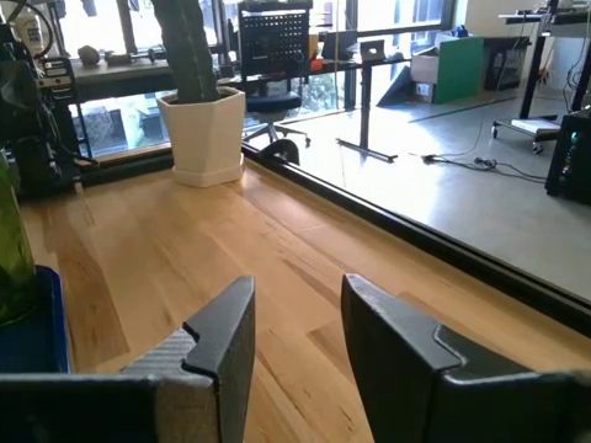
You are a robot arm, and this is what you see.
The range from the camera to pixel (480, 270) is 16.2 inches.
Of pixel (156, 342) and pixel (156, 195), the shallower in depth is pixel (156, 342).
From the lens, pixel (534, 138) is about 131.8 inches away.
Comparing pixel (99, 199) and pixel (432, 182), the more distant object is pixel (432, 182).
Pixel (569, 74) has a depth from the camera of 164.5 inches.
